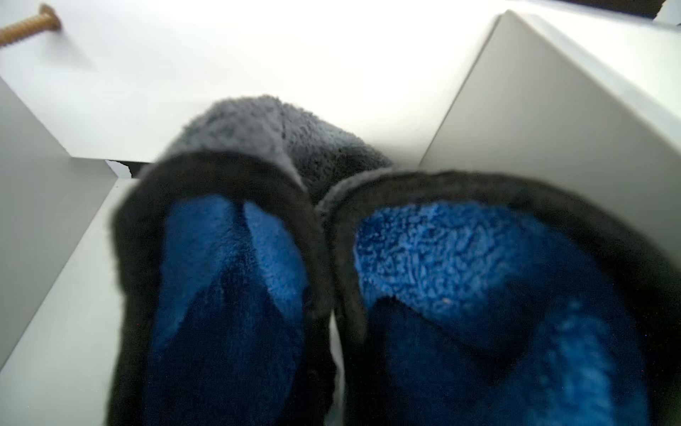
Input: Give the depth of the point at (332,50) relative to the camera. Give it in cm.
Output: It's about 9.8 centimetres away.
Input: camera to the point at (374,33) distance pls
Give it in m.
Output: 0.094 metres.
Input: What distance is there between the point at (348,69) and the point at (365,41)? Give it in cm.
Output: Best guess: 1.2 centimetres.
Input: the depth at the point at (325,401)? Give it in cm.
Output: Approximately 6.2 centimetres.
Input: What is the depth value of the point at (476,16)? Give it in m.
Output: Approximately 0.092 metres.
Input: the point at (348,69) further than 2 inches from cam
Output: Yes.
